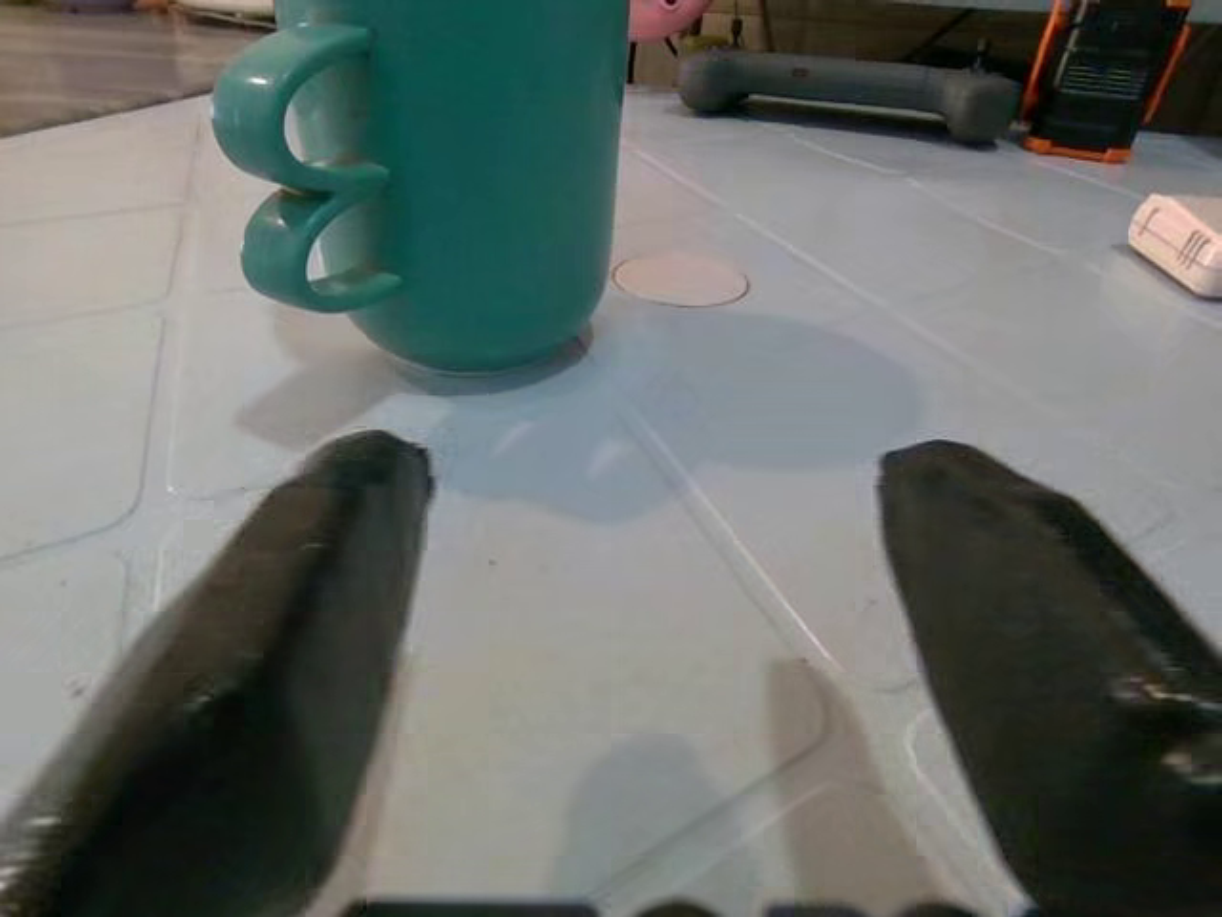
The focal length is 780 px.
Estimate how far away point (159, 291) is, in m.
0.236
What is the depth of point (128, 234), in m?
0.277
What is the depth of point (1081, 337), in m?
0.235
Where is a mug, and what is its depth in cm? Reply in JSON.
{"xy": [451, 176], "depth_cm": 15.6}
